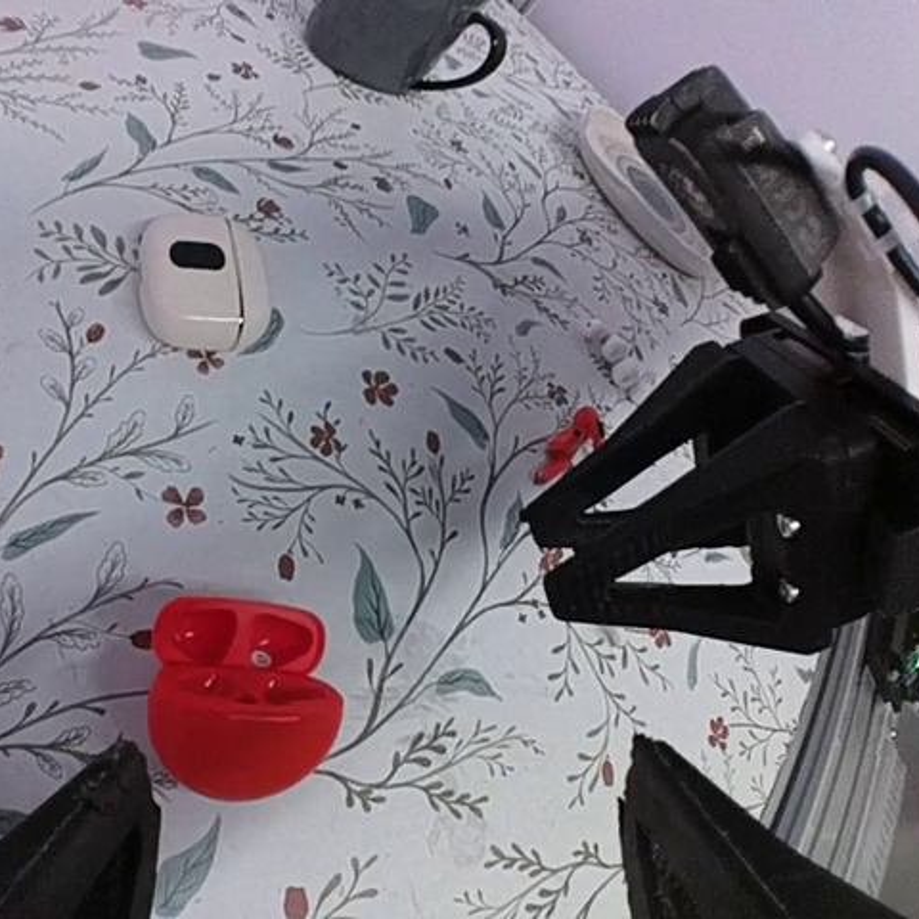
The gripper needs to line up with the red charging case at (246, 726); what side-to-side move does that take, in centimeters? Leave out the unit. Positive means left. +3.3
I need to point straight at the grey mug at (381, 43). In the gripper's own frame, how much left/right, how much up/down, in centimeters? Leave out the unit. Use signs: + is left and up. (+0.4, +15.9)
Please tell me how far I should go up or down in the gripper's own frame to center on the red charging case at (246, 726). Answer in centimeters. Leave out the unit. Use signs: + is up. -3.1
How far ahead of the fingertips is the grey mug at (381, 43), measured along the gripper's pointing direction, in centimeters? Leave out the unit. 33.2
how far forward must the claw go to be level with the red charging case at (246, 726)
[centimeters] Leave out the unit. 3.7
